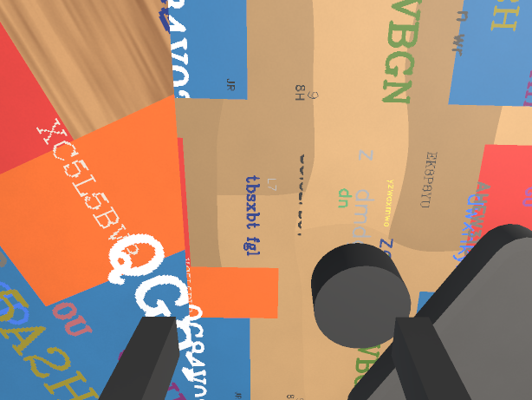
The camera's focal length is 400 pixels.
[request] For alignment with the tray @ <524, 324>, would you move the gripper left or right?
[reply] That's right.
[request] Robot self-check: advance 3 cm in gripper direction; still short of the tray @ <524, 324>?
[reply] yes
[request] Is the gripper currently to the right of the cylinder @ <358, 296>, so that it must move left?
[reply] no
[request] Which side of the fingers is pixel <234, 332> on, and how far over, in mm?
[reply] Estimate: 25 mm left.
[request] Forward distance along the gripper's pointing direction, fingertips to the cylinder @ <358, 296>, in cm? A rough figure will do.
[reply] Approximately 4 cm.
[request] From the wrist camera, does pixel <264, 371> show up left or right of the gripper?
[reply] Left, that's it.
